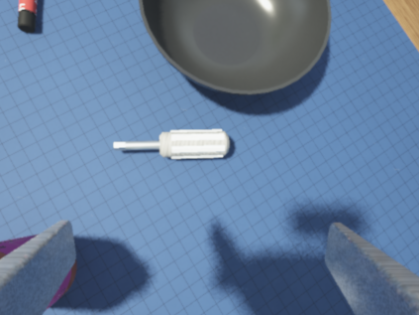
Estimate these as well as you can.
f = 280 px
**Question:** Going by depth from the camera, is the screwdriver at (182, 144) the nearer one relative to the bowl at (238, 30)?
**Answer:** Yes

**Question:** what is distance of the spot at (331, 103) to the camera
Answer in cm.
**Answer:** Around 30 centimeters

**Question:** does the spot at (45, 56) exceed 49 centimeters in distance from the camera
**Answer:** No

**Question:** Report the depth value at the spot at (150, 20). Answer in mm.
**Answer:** Around 247 millimeters

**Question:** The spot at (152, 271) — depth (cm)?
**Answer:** Around 25 centimeters

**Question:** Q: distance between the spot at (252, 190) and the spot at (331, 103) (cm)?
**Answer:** Around 13 centimeters

